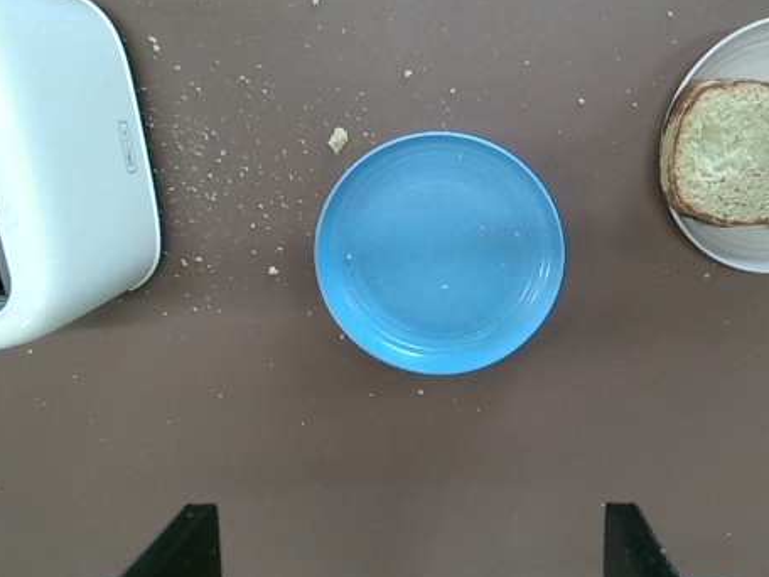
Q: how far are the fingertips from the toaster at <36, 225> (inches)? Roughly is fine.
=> 13
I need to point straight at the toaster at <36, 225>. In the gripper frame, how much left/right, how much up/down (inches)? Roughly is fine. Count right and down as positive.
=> [-9, -3]
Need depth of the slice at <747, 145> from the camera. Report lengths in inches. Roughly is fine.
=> 19
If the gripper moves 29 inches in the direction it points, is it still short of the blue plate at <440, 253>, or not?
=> No
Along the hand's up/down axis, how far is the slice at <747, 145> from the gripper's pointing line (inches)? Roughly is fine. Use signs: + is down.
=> -5
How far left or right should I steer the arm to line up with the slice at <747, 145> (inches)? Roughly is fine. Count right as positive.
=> +9
